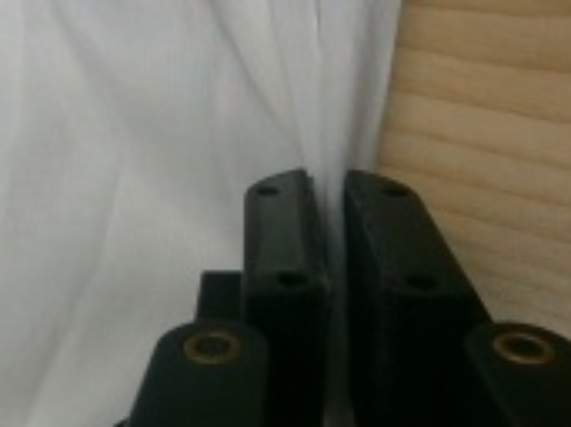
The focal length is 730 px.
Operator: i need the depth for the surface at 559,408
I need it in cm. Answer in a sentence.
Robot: Looking through the camera, the surface at 559,408 is about 6.4 centimetres away.
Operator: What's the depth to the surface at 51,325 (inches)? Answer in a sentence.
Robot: From the lens, the surface at 51,325 is about 4.7 inches away.
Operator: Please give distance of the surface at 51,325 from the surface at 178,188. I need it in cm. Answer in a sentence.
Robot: Measured point to point, the surface at 51,325 and the surface at 178,188 are 3.2 centimetres apart.
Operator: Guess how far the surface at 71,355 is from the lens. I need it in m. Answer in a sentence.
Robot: From the viewpoint of this photo, the surface at 71,355 is 0.116 metres away.
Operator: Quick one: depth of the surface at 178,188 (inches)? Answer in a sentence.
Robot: From the viewpoint of this photo, the surface at 178,188 is 5.0 inches away.
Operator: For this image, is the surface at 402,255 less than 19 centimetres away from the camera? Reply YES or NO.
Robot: YES
